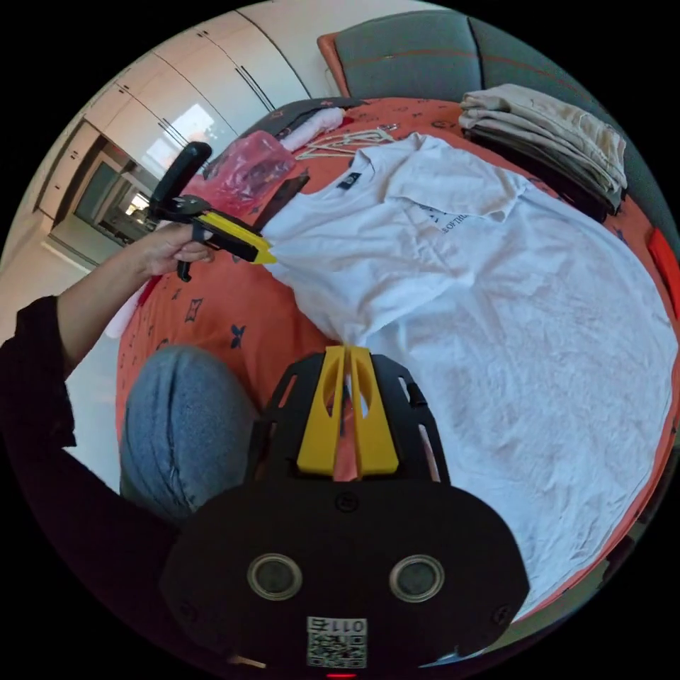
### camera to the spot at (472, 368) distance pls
170mm.

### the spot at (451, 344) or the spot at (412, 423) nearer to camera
The spot at (412, 423).

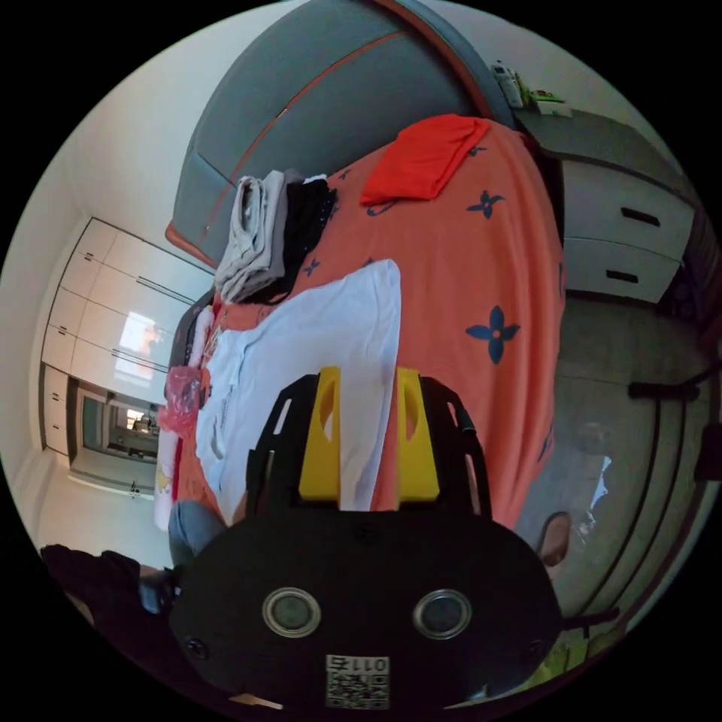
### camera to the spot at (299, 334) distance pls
369mm.

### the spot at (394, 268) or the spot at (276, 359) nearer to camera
The spot at (394, 268).

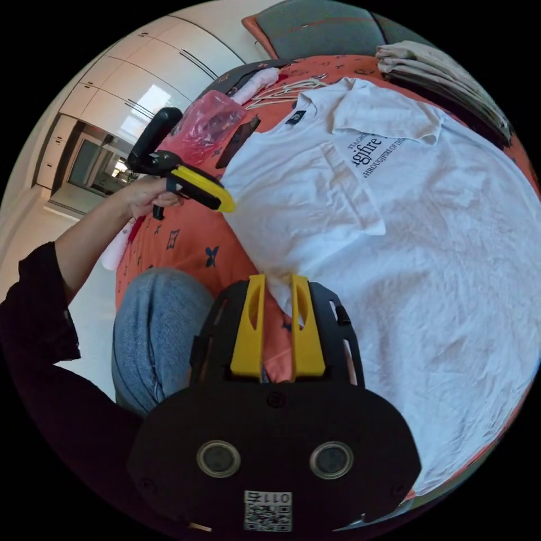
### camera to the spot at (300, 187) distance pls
193mm.

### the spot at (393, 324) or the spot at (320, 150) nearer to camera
The spot at (393, 324).

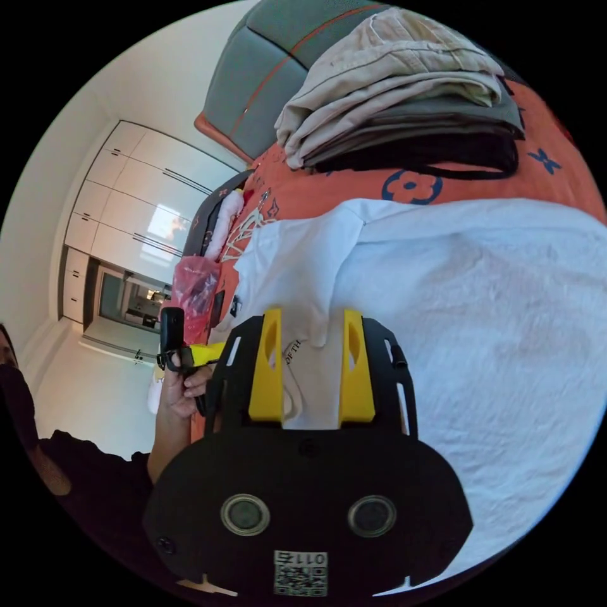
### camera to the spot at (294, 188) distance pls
370mm.

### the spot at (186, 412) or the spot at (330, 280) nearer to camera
The spot at (330, 280).

